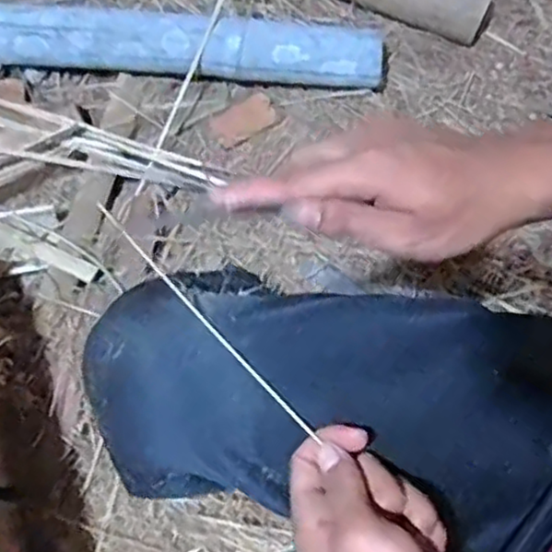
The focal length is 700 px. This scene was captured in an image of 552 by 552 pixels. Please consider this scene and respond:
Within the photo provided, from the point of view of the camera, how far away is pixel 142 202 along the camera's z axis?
91.6cm

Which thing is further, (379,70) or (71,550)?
(379,70)

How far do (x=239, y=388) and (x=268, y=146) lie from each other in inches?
25.02

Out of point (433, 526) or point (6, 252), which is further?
point (6, 252)

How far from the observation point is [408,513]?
0.354 m

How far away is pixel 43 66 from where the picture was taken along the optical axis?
37.50 inches

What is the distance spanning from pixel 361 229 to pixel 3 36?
72.8 cm

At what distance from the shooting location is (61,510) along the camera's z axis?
780 mm

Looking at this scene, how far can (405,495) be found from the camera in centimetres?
35.8

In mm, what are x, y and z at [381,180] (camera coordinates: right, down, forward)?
(53, -48, 347)

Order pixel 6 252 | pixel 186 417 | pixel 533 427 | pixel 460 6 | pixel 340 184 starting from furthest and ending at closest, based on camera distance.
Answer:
pixel 460 6, pixel 6 252, pixel 533 427, pixel 186 417, pixel 340 184

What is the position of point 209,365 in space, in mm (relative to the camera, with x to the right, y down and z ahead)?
(-37, 50, 392)

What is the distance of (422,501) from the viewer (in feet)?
1.181

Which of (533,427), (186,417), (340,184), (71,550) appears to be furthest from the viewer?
(71,550)

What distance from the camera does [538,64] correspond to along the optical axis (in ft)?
3.279

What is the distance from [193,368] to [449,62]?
0.763 metres

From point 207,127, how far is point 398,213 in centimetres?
66.0

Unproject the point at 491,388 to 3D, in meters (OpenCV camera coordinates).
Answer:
(0.137, 0.071, 0.441)

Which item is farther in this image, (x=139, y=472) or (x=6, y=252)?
(x=6, y=252)

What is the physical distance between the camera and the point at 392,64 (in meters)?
0.999

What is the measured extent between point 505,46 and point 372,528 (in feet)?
2.862

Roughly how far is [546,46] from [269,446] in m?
0.842

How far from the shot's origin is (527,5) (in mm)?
1020
